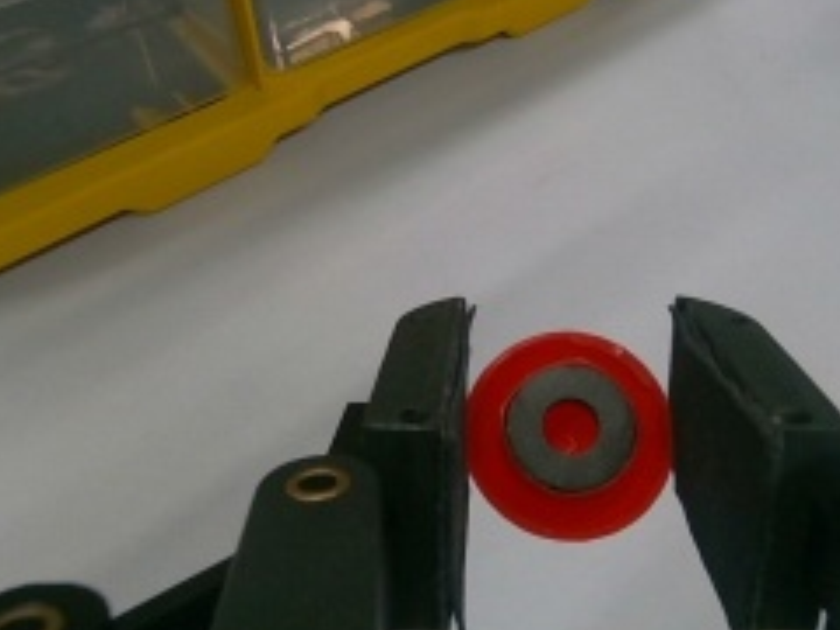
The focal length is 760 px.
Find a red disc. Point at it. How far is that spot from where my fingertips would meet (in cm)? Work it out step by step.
Where the fingertips would meet: at (555, 369), depth ≈ 11.4 cm
Red disc: at (565, 516), depth ≈ 9.0 cm
Forward = object depth - fingertip depth = 9.0 - 11.4 = -2.4 cm
Right of the fingertips ≈ -0.1 cm
Down from the fingertips ≈ 1.6 cm
Straight-line distance = √(forward² + right² + down²) = √((-2.4)² + (-0.1)² + 1.6²) = 2.9 cm
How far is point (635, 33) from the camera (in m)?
0.38
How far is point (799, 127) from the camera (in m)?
0.35
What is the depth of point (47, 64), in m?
0.24
